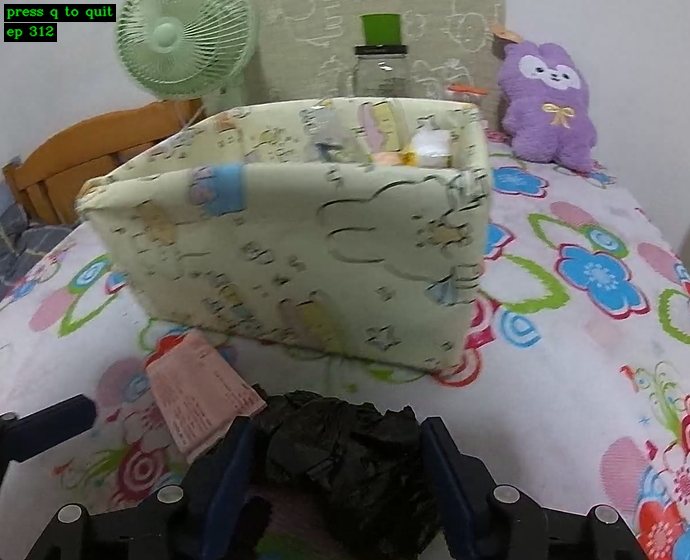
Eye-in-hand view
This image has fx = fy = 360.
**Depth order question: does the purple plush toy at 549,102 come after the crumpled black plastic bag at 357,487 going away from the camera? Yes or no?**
Yes.

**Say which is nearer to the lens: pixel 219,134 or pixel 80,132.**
pixel 219,134

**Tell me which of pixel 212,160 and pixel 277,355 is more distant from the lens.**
pixel 212,160

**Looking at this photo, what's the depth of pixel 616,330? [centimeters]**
17.2

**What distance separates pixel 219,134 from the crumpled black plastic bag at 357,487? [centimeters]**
26.0

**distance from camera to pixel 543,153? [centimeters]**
39.2

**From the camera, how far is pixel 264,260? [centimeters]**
14.5

